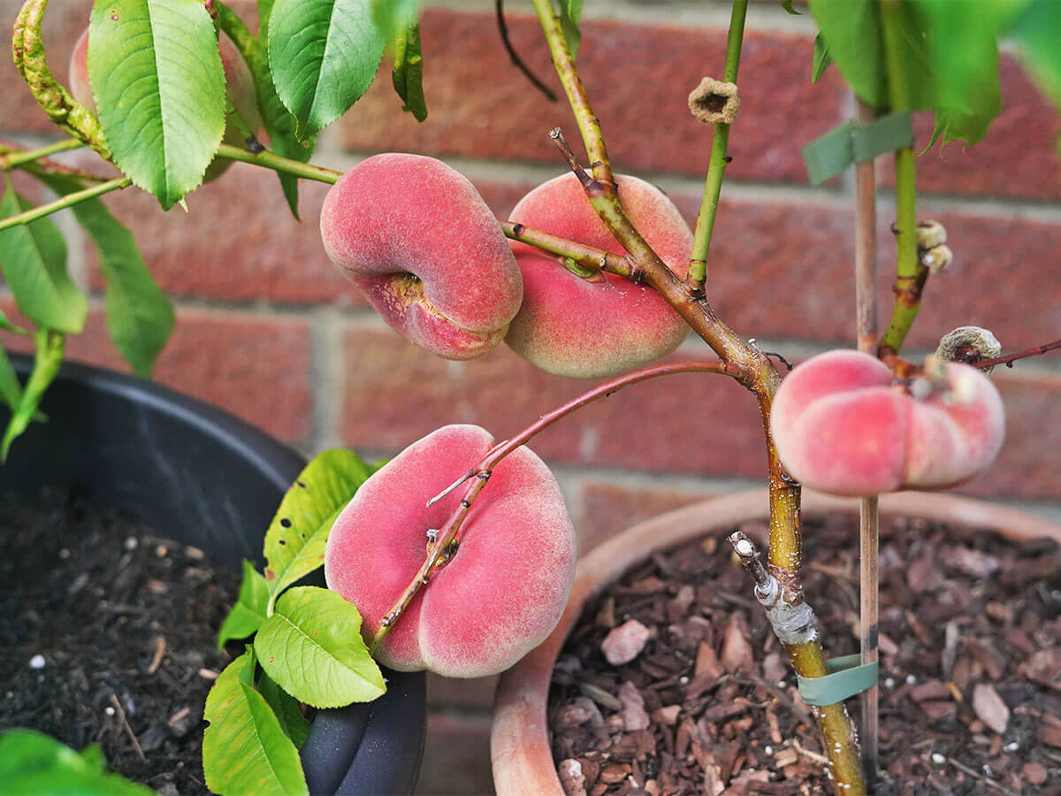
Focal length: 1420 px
* **the pink peach at (482, 568) real width:** 7.2 cm
* **grip width for the peach tree branch at (495, 455):** 0.4 cm
* **real length of the peach tree branch at (495, 455):** 13.0 cm
* **the brick at (615, 95) actual length:** 21.2 cm
* **3D dist the brick at (615, 95) to the pink peach at (482, 568):** 29.9 cm
